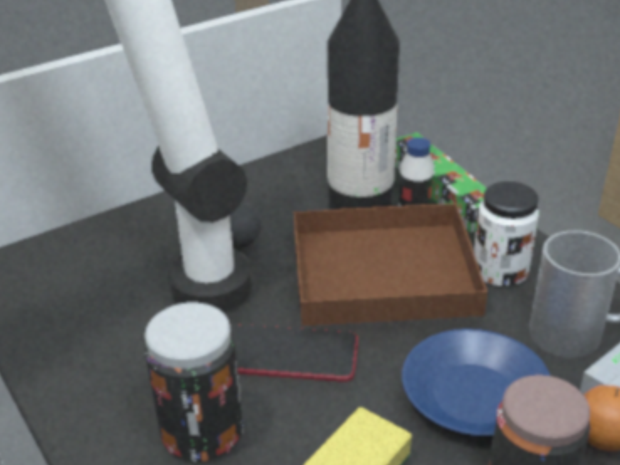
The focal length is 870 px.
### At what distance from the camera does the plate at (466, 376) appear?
0.915 metres

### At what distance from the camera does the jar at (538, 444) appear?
0.722 metres

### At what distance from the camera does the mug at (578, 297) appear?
0.893 metres

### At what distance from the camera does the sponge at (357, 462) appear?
0.787 metres

